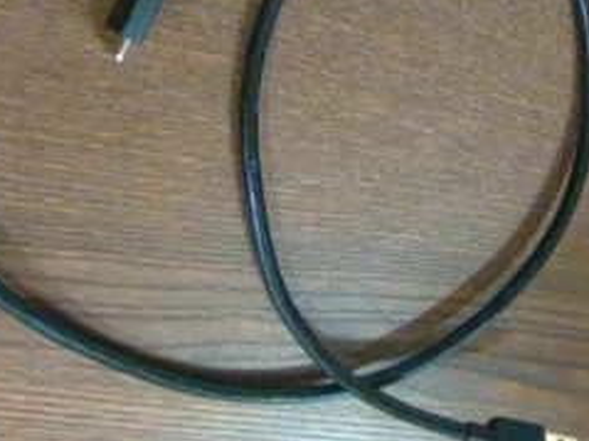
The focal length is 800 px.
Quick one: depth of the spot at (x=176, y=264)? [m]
0.246m
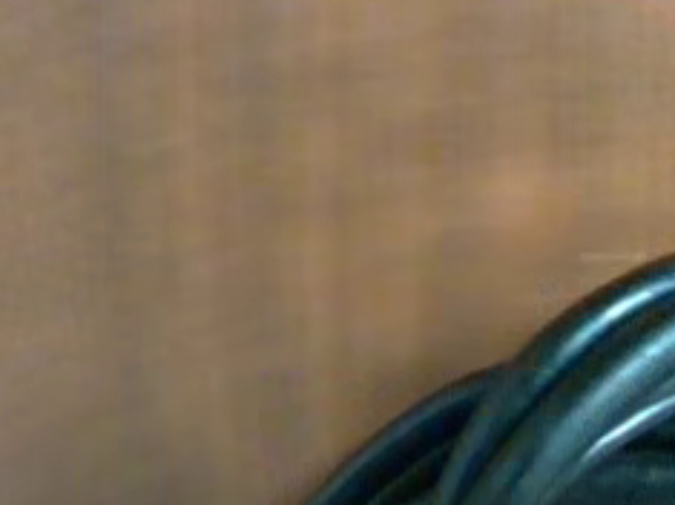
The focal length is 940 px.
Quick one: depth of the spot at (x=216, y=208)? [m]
0.118m
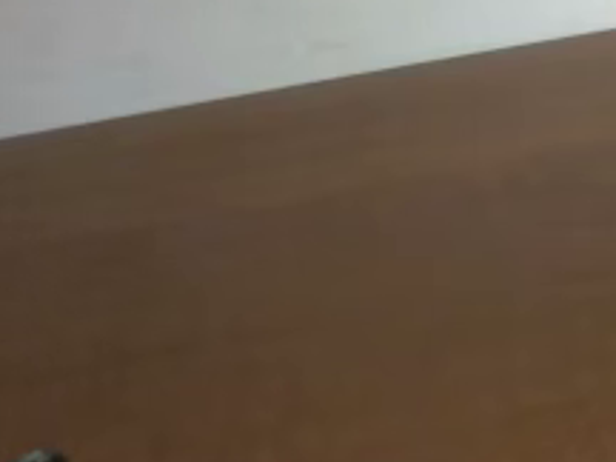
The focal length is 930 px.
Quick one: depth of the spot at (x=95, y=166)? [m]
0.597m
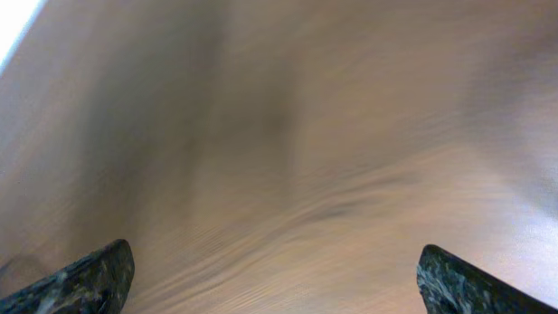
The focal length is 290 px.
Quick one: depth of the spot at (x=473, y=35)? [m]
0.192m
